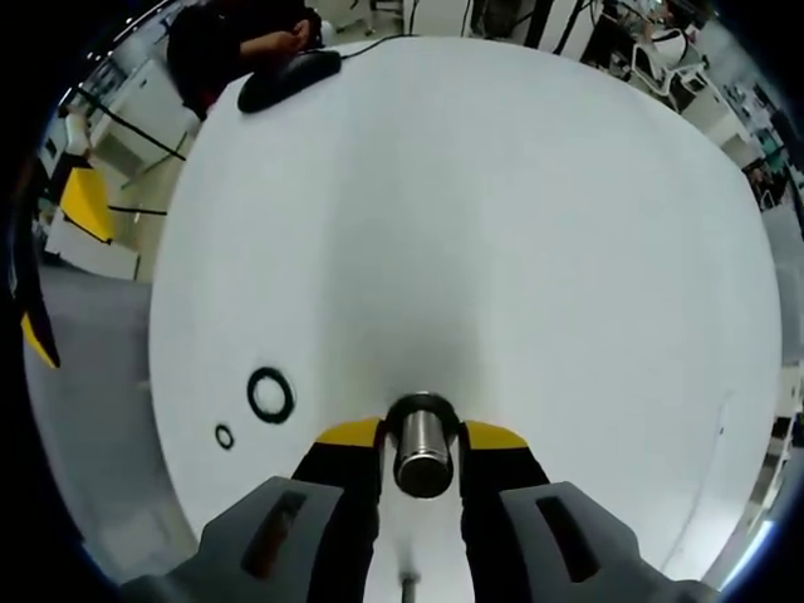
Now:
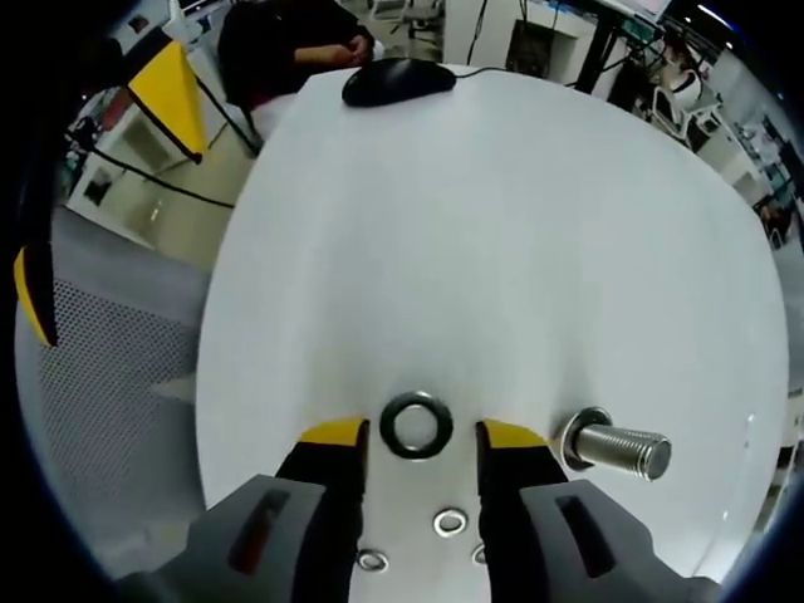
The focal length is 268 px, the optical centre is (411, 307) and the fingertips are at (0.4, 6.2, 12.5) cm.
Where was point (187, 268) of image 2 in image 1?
[139, 287]
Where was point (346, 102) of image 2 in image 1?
[241, 109]
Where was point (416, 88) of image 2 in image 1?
[305, 79]
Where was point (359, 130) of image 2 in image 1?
[255, 134]
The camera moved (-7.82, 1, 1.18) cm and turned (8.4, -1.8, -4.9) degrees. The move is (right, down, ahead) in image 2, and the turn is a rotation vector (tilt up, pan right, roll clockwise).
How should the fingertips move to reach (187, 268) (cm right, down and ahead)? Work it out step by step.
In image 1: (139, 287)
Lens distortion: too large to triangulate
Depth by eye ≈ 13.7 cm
Right of the camera ≈ -15.7 cm
Down from the camera ≈ -2.8 cm
Offset = (right, down, depth) − fingertips = (-15.7, -2.8, 13.7) − (0.4, 6.2, 12.5) = (-16.1, -9.0, 1.2) cm
Would the fingertips close on that exact spot? no
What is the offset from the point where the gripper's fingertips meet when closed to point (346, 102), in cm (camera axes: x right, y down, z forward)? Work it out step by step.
In image 1: (241, 109)
Lens distortion: too large to triangulate
Depth by eye ≈ 18.3 cm
Right of the camera ≈ -5.9 cm
Down from the camera ≈ -18.5 cm
Offset = (right, down, depth) − fingertips = (-5.9, -18.5, 18.3) − (0.4, 6.2, 12.5) = (-6.3, -24.7, 5.8) cm
Would the fingertips close on that exact spot? no
